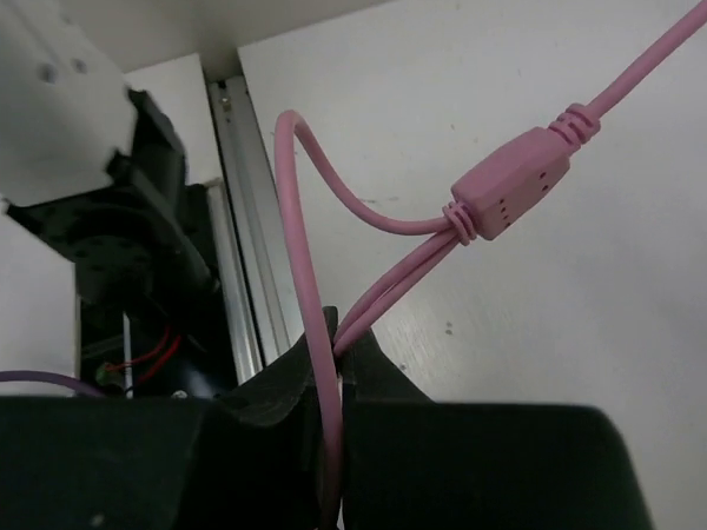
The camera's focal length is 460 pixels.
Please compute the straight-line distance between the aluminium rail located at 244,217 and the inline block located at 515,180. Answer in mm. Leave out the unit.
309
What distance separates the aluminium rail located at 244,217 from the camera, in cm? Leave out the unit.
39.2
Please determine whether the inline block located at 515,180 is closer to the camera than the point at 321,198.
yes
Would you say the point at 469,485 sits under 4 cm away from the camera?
yes
